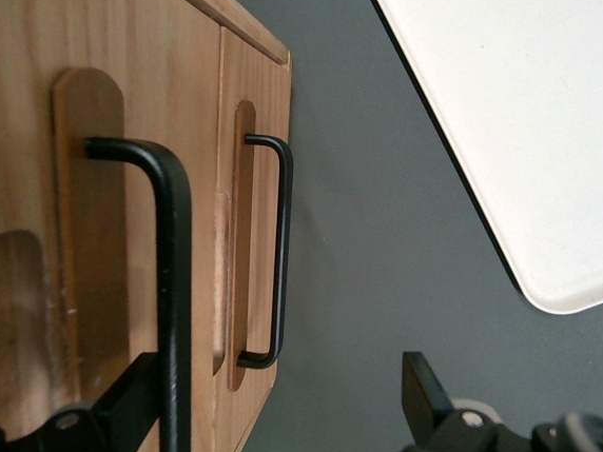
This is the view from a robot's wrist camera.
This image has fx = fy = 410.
Taking depth into account, what's the distance between the bare counter near [372, 283] and the handle near [176, 316]? Give it in inches. No need to be exact. Number only.
12
Taking depth into account, what's the distance between pixel [357, 382] and pixel [257, 104]? Give it in inches. No need to be exact. Number only.
12
Taking depth into account, what's the distance between pixel [567, 159] and pixel [399, 217]? Give it in inches. No need to be exact. Number only.
6
Taking depth into account, what's the distance between pixel [512, 163] and pixel [75, 13]? Give it in inches. No need to be exact. Number only.
14
What's the distance to the bare counter near [372, 283] from the camera position? Give it in inches. No need to be exact. Number only.
16
